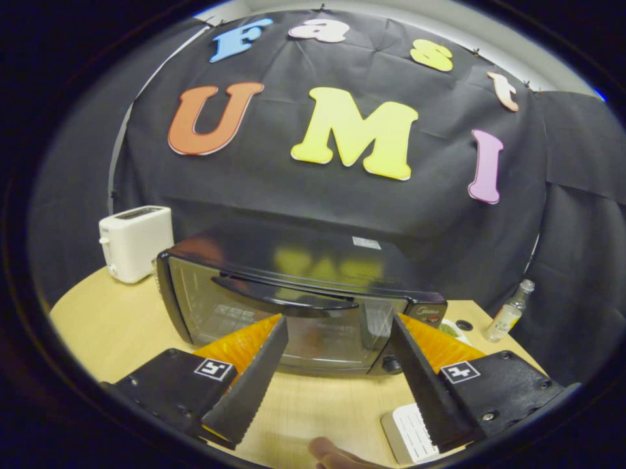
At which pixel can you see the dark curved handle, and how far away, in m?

(283, 293), 0.189 metres

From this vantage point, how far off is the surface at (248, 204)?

0.566 metres

